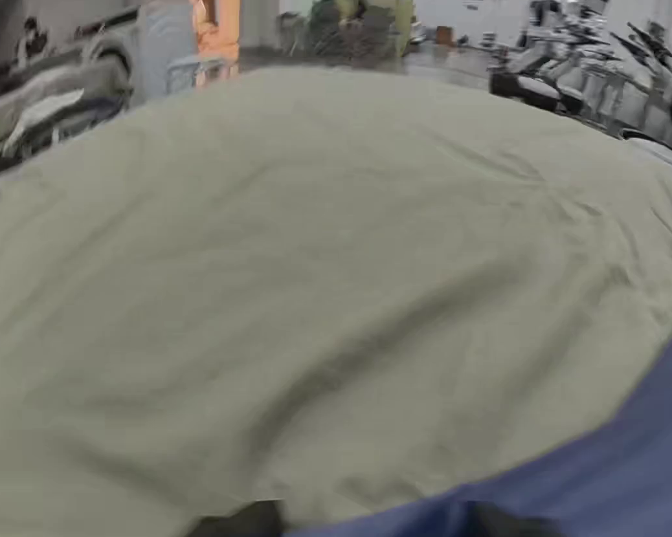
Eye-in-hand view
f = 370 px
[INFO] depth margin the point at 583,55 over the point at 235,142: 311.9 cm
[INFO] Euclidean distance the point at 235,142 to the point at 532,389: 36.0 cm
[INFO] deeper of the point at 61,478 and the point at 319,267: the point at 319,267
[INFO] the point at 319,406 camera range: 12.7 cm
